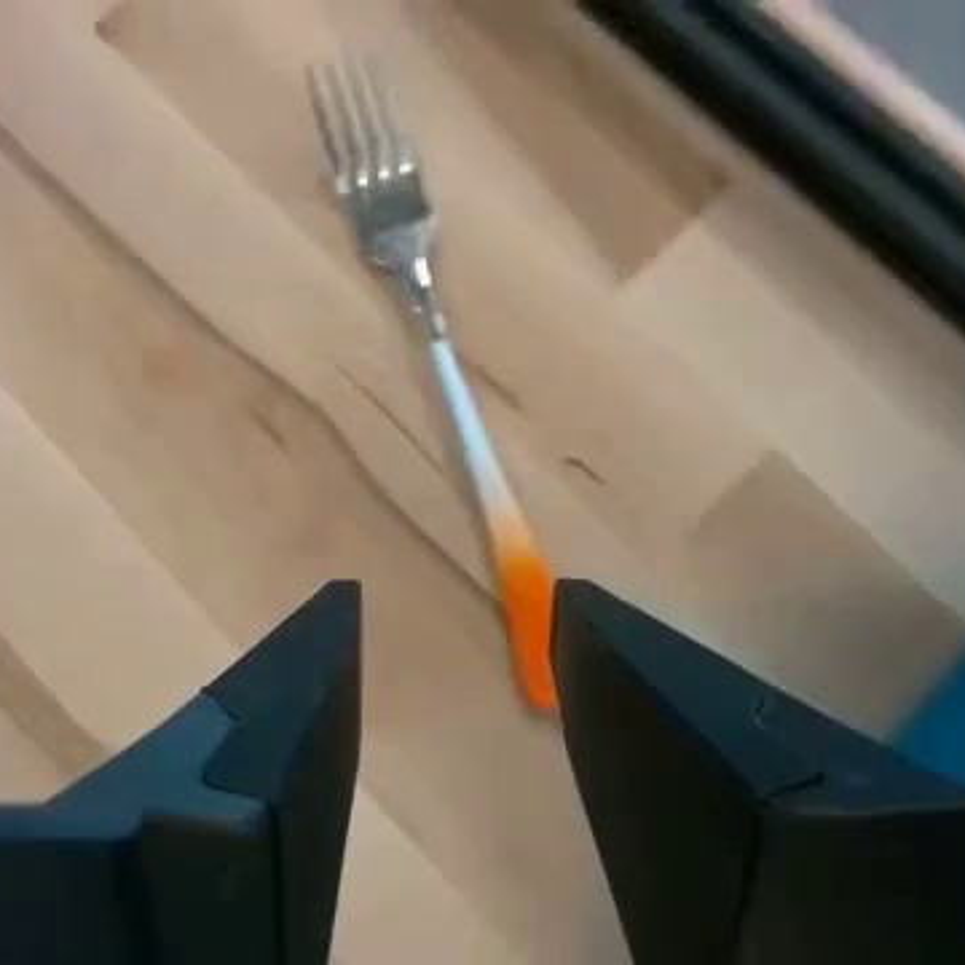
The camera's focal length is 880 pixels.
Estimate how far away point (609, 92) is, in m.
0.235
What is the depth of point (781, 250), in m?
0.224
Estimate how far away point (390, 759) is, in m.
0.217
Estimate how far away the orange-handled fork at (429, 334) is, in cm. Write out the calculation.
Physical span: about 18.3 cm
Opposite edges: (339, 63), (554, 707)
Apparent span = sqrt((554 - 339)^2 + (707 - 63)^2) = 679 px
Depth = focal length * physical span / apparent span = 880 * 18.3 / 679 = 23.7 cm
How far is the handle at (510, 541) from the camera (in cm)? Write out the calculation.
Physical span: about 8.1 cm
Opposite edges: (473, 397), (555, 708)
Apparent span = sqrt((555 - 473)^2 + (708 - 397)^2) = 322 px
Depth = focal length * physical span / apparent span = 880 * 8.1 / 322 = 22.1 cm
